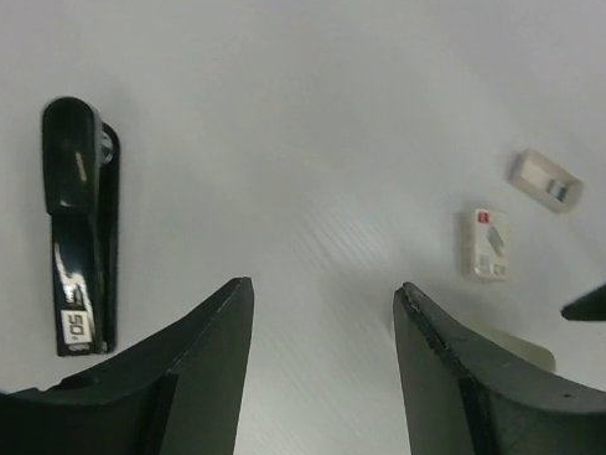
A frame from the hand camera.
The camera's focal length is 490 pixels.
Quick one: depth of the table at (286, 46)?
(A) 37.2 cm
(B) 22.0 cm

(A)

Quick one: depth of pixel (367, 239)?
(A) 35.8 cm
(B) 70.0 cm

(A)

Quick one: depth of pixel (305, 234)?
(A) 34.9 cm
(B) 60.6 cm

(A)

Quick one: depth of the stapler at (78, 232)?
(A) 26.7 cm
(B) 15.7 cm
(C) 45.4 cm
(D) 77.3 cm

(A)

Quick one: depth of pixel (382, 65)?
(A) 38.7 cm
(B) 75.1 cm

(A)

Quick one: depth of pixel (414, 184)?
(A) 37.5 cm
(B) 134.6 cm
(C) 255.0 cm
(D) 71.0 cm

(A)

